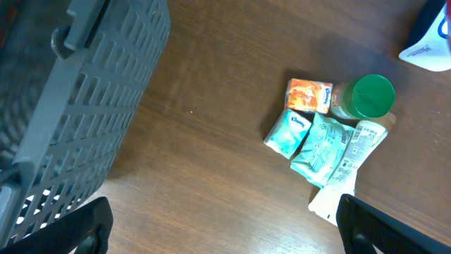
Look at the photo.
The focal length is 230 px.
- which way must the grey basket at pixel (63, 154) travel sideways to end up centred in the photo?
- Right
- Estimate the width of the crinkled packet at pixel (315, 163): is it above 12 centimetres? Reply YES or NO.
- NO
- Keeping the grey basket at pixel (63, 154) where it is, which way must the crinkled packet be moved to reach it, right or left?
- Left
